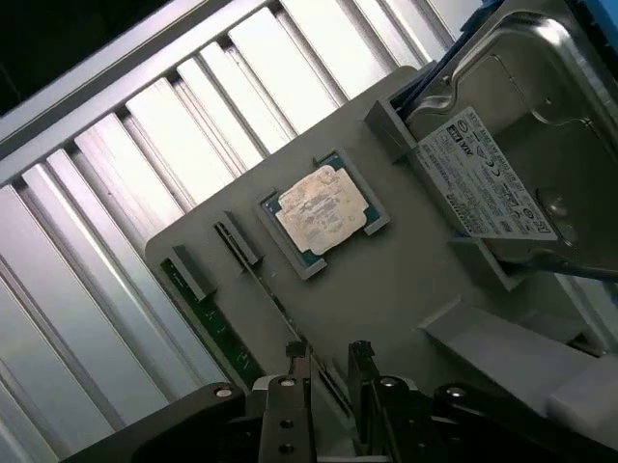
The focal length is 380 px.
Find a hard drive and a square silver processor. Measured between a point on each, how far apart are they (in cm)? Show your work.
Hard drive: at (514, 125), depth ≈ 12.8 cm
Square silver processor: at (321, 214), depth ≈ 22.4 cm
Gap in the image plane ≈ 6.7 cm
Depth gap = 22.4 − 12.8 = 9.6 cm
Total distance = √(gap in the image plane² + depth gap²) = √(6.7² + 9.6²) = 11.7 cm
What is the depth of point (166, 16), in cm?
23.8
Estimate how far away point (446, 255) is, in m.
0.240
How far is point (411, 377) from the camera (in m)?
0.240
